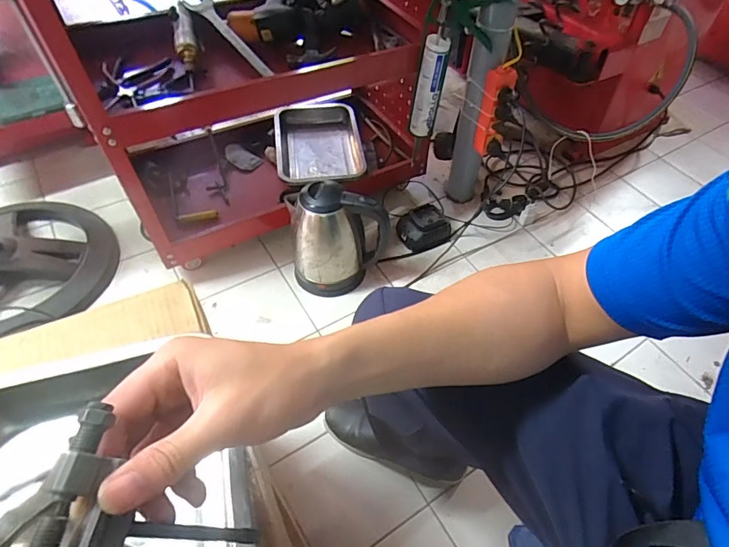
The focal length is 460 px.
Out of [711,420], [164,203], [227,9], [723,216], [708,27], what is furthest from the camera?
[708,27]

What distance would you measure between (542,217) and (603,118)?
13.06 inches

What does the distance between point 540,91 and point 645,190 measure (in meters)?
0.422

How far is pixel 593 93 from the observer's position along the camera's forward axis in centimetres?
108.7

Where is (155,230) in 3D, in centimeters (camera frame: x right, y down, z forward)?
(-39.8, -8.2, 92.0)

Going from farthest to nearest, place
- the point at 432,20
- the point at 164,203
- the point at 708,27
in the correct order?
1. the point at 708,27
2. the point at 164,203
3. the point at 432,20

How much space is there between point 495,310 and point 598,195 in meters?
1.018

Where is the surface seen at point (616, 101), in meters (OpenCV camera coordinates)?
(0.662, -0.451, 1.134)

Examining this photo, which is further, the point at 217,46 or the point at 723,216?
the point at 217,46

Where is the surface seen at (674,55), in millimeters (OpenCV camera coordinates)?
(797, -559, 1098)

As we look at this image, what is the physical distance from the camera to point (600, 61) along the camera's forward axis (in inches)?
39.80

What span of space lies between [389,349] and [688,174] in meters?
1.326

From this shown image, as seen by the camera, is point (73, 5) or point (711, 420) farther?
point (73, 5)

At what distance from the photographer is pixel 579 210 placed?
44.95 inches

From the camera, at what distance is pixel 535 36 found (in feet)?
3.380

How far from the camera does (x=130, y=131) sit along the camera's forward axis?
0.738 metres

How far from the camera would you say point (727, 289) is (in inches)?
10.04

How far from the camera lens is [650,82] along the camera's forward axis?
1.138m

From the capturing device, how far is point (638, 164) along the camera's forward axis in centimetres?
125.5

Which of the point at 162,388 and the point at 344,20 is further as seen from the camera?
the point at 344,20

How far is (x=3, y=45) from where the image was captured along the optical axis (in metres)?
1.157

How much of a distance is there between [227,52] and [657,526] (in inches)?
38.64

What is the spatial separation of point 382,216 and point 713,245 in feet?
2.161
